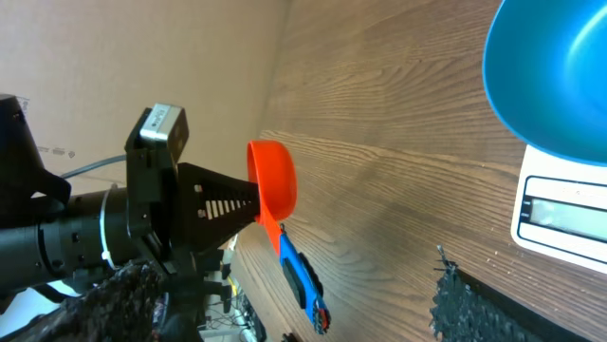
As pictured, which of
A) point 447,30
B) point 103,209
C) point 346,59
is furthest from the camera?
point 346,59

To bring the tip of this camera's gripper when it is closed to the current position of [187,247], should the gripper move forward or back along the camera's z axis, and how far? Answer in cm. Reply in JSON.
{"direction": "forward", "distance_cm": 11.4}

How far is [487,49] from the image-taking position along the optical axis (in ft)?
0.74

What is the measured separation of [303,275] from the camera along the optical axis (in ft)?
0.47

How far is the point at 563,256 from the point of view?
23.7cm

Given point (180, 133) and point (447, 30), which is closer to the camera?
point (180, 133)

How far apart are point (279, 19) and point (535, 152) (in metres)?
0.75

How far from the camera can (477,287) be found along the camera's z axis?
3.05 inches

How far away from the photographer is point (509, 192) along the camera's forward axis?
0.956 feet

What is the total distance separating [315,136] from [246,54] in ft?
1.19

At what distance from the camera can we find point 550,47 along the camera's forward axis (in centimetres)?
23.5

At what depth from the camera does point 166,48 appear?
73.6 cm

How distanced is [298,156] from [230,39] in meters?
0.38

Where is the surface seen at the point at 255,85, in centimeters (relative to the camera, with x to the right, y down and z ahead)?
(-12.5, -23.0, 85.0)

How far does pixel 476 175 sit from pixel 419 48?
19.9 cm

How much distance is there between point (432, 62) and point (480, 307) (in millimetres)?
389

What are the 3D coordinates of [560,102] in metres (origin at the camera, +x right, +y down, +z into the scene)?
(0.194, -0.050, 0.228)

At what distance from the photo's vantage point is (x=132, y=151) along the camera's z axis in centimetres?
20.5

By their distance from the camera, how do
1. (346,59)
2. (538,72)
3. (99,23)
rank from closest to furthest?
(538,72), (346,59), (99,23)

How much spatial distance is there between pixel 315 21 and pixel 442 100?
17.57 inches

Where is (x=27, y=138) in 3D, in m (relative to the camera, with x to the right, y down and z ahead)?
(-0.164, -0.019, 0.183)

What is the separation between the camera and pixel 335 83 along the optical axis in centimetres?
58.9

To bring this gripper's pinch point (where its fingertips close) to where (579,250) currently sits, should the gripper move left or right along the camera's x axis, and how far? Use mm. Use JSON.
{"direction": "right", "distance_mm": 209}

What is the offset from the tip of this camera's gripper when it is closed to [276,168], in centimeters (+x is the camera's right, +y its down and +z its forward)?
(-1.7, -3.5, 11.6)

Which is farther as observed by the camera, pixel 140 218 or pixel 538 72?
pixel 538 72

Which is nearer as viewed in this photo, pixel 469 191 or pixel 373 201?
pixel 469 191

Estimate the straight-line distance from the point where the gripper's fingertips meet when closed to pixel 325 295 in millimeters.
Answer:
444
